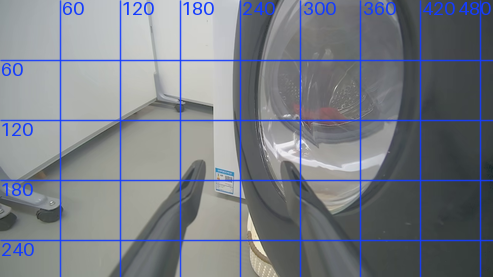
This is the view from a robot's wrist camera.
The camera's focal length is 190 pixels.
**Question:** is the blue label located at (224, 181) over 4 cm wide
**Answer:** Yes

